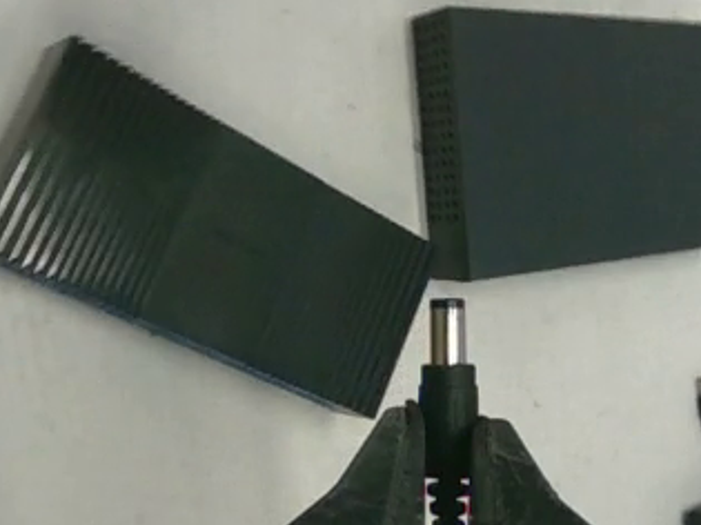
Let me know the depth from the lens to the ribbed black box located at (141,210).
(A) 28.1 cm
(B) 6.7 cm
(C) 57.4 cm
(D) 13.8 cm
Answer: A
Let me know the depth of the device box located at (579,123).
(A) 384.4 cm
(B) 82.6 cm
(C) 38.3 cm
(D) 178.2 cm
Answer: C
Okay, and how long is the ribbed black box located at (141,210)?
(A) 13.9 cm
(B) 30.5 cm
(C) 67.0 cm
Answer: A
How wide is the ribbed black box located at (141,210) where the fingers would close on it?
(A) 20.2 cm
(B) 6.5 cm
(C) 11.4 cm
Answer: B
